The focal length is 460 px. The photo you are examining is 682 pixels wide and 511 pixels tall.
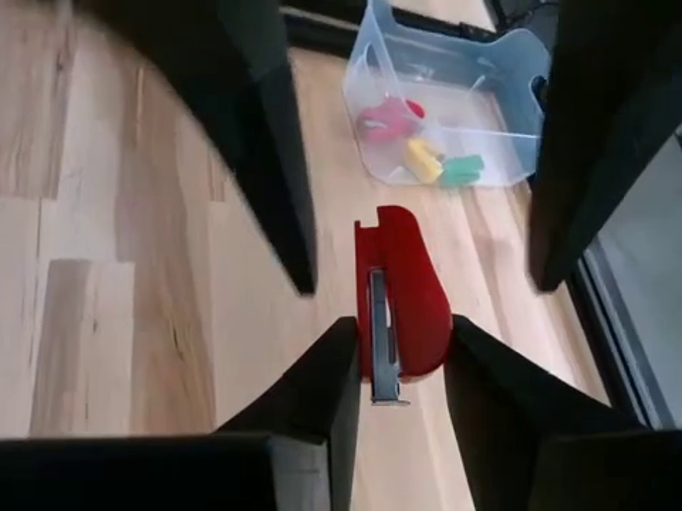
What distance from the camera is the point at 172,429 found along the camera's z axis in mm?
253

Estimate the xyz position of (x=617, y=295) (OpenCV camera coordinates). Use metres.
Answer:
(1.084, 0.159, 1.744)

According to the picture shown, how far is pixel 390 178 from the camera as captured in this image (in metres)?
0.388

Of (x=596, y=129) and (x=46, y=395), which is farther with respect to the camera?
(x=46, y=395)

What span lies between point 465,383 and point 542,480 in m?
0.027

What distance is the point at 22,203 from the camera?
277mm

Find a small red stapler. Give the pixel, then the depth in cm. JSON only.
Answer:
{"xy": [407, 307], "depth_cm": 9.6}

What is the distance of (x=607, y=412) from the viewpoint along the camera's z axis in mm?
61

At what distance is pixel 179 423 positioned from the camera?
255 millimetres

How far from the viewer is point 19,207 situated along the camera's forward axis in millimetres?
275

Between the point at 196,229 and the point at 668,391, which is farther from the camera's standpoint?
the point at 668,391

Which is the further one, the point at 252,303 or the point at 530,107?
the point at 530,107

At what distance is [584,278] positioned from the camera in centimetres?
40.8

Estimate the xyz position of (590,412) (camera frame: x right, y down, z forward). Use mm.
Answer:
(34, 21, 61)

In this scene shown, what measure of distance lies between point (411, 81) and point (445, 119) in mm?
53

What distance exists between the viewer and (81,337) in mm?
257

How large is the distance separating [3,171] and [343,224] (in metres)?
0.219

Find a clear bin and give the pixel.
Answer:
(523, 64)

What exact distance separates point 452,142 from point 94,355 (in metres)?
0.286
